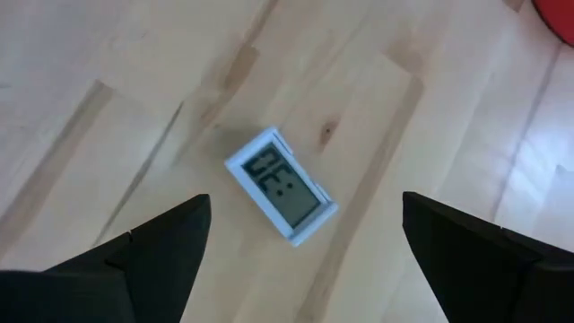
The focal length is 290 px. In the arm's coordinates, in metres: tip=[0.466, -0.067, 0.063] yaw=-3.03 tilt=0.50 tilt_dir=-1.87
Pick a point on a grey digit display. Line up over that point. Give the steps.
Grey digit display: at (280, 183)
Spot straight below the gripper: (282, 201)
Offset right in the image ≈ -0.001 m
Offset up in the image ≈ 0.010 m
Image right, in the arm's axes = (cos(yaw), sin(yaw)) = (cos(-3.03), sin(-3.03)) = (-0.994, -0.111)
Image up, in the arm's axes = (-sin(yaw), cos(yaw)) = (0.111, -0.994)
Move = offset right * image right + offset up * image up = -0.001 * (-0.994, -0.111) + 0.010 * (0.111, -0.994) = (0.002, -0.010) m
New position = tip + move = (0.466, -0.067) + (0.002, -0.010) = (0.468, -0.077) m
Distance to move = sqrt(0.002^2 + (-0.010)^2) = 0.010 m
Lined up to begin with (within 0.02 m)? 0.010 < 0.02, so yes
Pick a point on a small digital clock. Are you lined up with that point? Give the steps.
Small digital clock: at (293, 201)
Spot straight below the gripper: (282, 201)
Offset right in the image ≈ 0.007 m
Offset up in the image ≈ -0.001 m
Image right, in the arm's axes = (cos(yaw), sin(yaw)) = (cos(-3.03), sin(-3.03)) = (-0.994, -0.111)
Image up, in the arm's axes = (-sin(yaw), cos(yaw)) = (0.111, -0.994)
Move = offset right * image right + offset up * image up = 0.007 * (-0.994, -0.111) + (-0.001) * (0.111, -0.994) = (-0.007, 0.000) m
New position = tip + move = (0.466, -0.067) + (-0.007, 0.000) = (0.459, -0.067) m
Distance to move = sqrt((-0.007)^2 + 0.000^2) = 0.007 m
Lined up (within 0.02 m)? 0.007 < 0.02, so yes
